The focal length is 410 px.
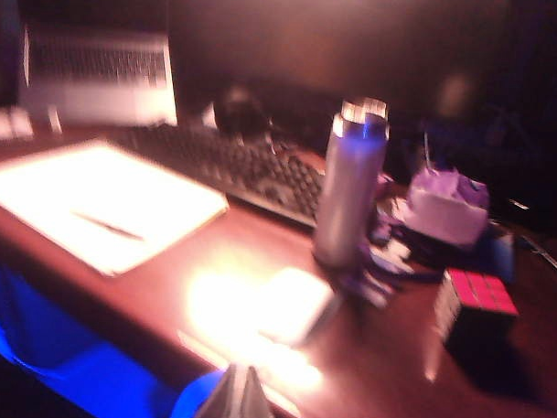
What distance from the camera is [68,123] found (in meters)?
0.87

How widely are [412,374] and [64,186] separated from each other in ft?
1.79

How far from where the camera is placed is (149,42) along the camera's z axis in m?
1.01

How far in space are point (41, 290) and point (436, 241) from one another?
519 millimetres

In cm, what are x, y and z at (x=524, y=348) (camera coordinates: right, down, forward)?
(26.6, 15.1, 44.9)

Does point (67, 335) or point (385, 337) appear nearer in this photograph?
point (385, 337)

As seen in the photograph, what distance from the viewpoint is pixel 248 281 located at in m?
0.50

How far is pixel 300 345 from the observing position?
1.373 ft

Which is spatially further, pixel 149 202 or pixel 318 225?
pixel 149 202

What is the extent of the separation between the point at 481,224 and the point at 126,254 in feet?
1.51

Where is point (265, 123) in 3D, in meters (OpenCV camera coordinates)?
(-0.026, -0.173, 0.844)

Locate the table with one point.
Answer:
(366, 369)

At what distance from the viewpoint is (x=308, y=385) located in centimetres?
37.9

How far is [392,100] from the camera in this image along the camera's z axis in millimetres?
780

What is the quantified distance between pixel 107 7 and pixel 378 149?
34.86 inches

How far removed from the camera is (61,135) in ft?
2.65

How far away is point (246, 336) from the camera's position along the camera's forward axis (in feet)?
1.39

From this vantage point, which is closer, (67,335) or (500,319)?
(500,319)
